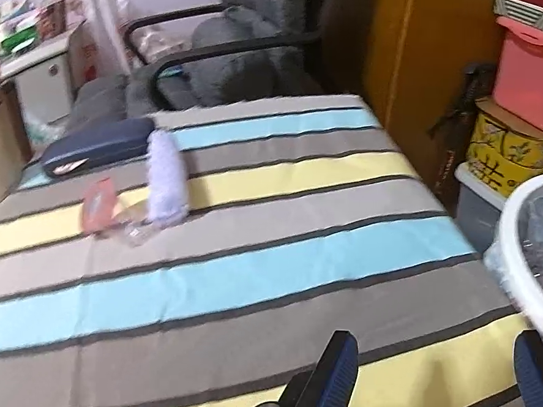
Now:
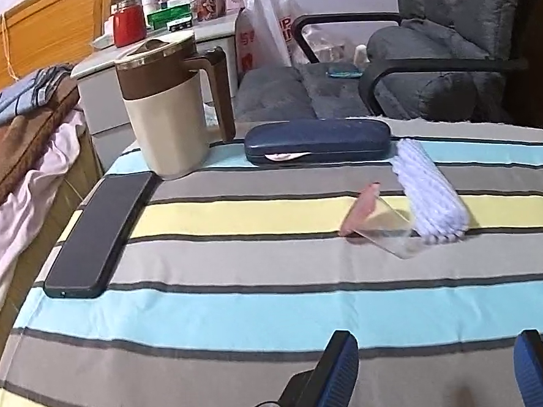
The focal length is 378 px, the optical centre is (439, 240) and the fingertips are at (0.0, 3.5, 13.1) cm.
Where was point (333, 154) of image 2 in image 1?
[106, 157]
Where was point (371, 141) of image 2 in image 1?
[136, 138]
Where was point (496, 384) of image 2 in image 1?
[188, 359]
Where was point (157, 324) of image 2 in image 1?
out of view
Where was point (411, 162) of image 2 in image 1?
[152, 154]
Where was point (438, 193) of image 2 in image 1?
[162, 180]
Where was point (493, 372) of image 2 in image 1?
[188, 348]
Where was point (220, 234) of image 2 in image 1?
[13, 249]
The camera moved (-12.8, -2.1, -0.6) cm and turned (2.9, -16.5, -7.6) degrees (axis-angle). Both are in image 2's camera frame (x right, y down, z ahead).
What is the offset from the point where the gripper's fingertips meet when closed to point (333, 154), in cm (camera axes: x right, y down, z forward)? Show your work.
Match in image 1: (106, 157)
Lens distortion: too large to triangulate
Depth ≈ 34.7 cm
Right of the camera ≈ -10.2 cm
Down from the camera ≈ -8.3 cm
From the fingertips = (right, down, depth) − fingertips = (-10.2, -8.3, 34.7) − (0.0, 3.5, 13.1) = (-10.2, -11.8, 21.6) cm
Would closing now pinch that exact spot? no
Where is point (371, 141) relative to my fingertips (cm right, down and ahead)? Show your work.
Match in image 1: (136, 138)
Lens distortion: too large to triangulate
Depth ≈ 34.9 cm
Right of the camera ≈ -6.5 cm
Down from the camera ≈ -9.6 cm
From the fingertips = (right, down, depth) − fingertips = (-6.5, -9.6, 34.9) − (0.0, 3.5, 13.1) = (-6.5, -13.1, 21.8) cm
Would closing now pinch that exact spot? no
